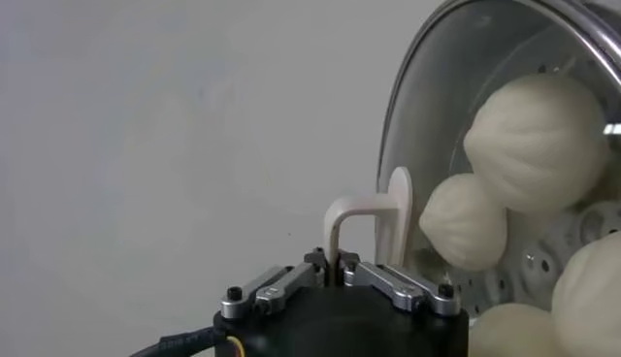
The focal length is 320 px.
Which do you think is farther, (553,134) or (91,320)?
(91,320)

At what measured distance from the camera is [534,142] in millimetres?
164

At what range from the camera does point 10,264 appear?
0.50 metres

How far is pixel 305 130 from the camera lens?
496 mm

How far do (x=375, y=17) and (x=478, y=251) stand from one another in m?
0.37

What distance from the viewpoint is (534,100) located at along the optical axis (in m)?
0.17

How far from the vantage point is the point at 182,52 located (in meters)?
0.47

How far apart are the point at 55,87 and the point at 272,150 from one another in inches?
13.02

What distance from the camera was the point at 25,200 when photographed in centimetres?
48.9

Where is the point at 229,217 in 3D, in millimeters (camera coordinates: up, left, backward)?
(-54, 130, -513)

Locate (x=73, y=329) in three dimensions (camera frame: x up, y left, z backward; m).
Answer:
(-0.242, 0.395, -0.527)

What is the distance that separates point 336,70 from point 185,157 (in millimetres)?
266

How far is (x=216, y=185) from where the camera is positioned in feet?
1.66

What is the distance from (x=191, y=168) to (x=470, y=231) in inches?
15.95

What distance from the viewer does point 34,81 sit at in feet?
1.52

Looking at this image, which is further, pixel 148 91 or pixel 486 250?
pixel 148 91

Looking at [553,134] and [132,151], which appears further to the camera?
[132,151]
